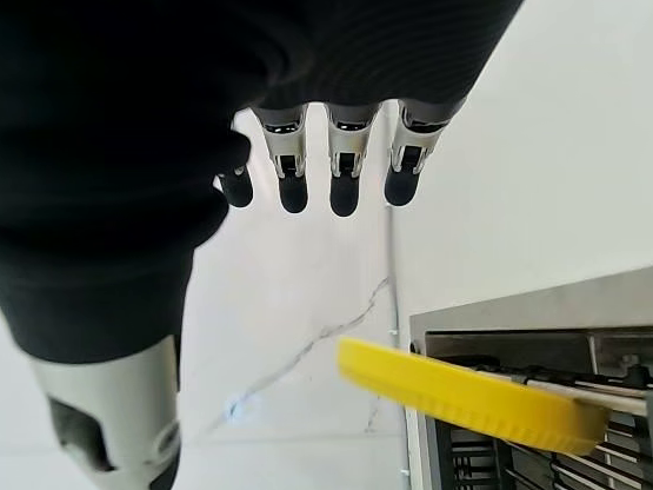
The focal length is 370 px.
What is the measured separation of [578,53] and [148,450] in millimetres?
307

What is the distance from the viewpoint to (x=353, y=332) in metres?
0.595

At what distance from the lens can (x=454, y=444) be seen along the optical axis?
1.240ft

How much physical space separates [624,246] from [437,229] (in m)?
0.340

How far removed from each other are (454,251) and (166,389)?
17.40 inches

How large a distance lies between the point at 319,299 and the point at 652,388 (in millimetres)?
452

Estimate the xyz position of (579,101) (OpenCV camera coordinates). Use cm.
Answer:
(16.0, -9.0, 24.5)

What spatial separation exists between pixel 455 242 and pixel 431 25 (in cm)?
42.2

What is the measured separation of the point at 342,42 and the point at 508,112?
31.7cm

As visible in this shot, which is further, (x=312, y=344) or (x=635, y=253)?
(x=312, y=344)

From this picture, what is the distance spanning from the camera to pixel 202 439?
56.9 centimetres

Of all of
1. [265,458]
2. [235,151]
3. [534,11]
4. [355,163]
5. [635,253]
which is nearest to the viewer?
[235,151]

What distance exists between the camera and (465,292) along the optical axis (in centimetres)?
43.4

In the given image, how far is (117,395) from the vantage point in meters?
0.065

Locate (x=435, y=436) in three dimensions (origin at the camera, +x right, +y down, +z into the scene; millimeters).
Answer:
(112, 196, 380)

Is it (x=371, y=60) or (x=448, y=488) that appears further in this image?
(x=448, y=488)

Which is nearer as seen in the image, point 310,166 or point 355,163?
point 355,163

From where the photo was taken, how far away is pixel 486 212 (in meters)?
0.382

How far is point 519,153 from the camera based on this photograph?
0.319 m

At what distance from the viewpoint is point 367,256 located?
2.007 ft

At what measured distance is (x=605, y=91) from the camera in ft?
0.729

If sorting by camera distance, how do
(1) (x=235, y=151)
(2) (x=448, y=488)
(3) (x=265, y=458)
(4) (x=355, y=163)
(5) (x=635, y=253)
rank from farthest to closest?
1. (3) (x=265, y=458)
2. (2) (x=448, y=488)
3. (5) (x=635, y=253)
4. (4) (x=355, y=163)
5. (1) (x=235, y=151)

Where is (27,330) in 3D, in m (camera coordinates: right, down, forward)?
(-0.047, 0.013, 0.056)
